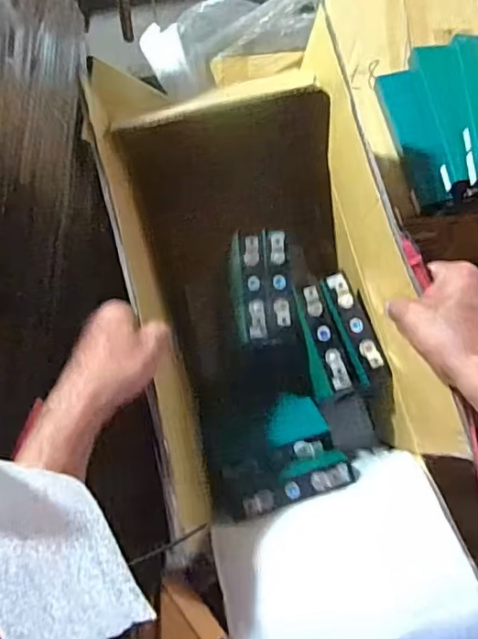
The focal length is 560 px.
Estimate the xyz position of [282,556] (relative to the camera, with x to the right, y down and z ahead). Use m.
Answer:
(0.044, 0.228, 0.560)

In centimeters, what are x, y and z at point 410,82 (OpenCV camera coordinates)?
(23.8, -32.9, 73.9)

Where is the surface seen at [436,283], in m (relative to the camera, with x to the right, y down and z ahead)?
(0.176, -0.033, 0.486)

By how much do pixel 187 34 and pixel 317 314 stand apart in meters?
0.730

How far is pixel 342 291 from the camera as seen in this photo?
2.089ft

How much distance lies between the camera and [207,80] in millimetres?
993

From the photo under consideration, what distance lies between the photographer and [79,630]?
18.8 centimetres

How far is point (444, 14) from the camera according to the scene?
825 mm

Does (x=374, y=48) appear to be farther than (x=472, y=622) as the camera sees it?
Yes

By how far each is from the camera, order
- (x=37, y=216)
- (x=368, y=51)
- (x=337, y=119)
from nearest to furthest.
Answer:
(x=337, y=119) → (x=37, y=216) → (x=368, y=51)

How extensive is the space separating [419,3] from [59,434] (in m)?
0.827

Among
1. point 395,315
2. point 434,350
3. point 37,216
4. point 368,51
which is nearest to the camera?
point 434,350

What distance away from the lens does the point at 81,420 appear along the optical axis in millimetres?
414

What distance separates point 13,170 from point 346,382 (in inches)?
18.27

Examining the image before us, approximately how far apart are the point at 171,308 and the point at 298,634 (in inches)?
18.15

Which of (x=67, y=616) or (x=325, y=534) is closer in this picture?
(x=67, y=616)

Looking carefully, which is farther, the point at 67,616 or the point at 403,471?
the point at 403,471

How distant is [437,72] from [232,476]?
56.9 cm

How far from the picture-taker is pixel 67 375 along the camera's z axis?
44.6 centimetres

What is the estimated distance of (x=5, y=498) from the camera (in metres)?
0.226

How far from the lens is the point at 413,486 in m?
0.566

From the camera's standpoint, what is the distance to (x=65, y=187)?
80.7 cm

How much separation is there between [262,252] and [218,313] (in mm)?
211
